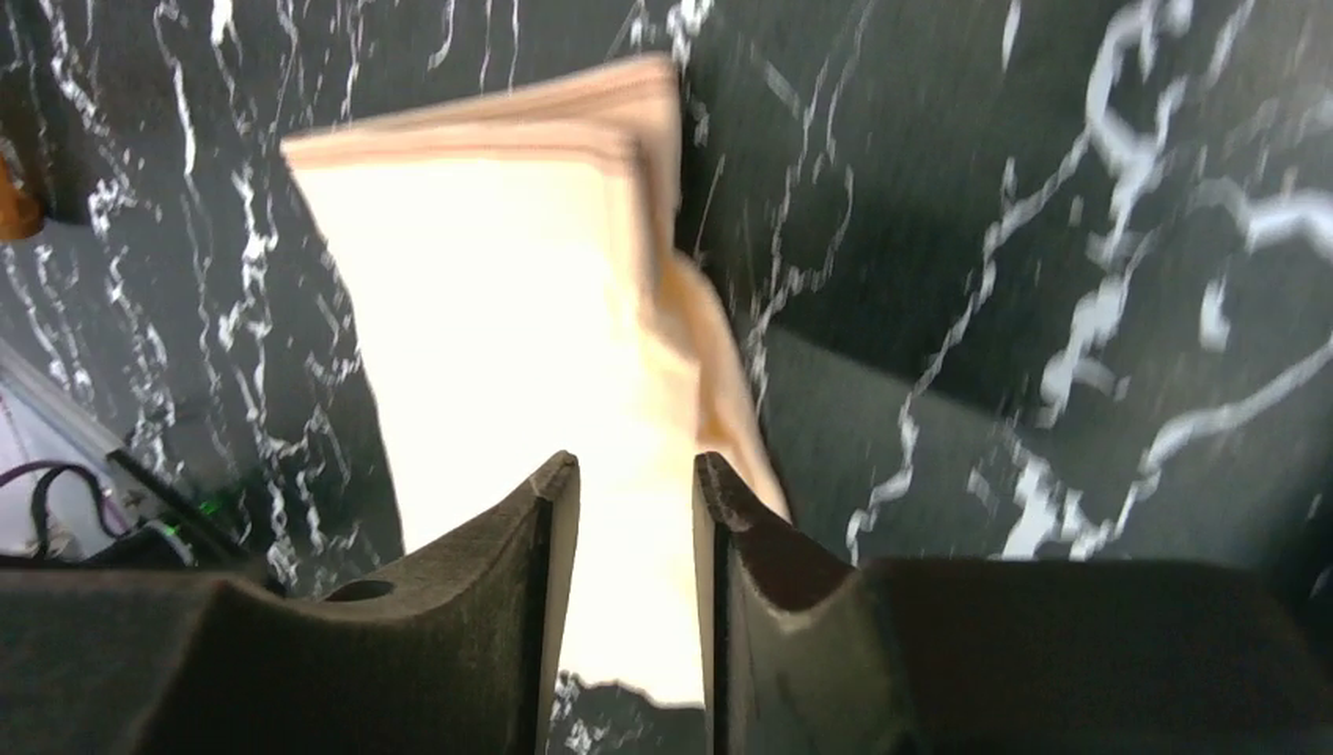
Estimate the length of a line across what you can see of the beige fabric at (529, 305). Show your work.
Physical size ≈ 22.2 cm
Edges: (476, 100), (627, 683)
Size in the image = √((627 - 476)² + (683 - 100)²) = 602 px
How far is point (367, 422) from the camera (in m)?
0.312
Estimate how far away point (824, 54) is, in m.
0.151
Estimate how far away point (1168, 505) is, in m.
0.153
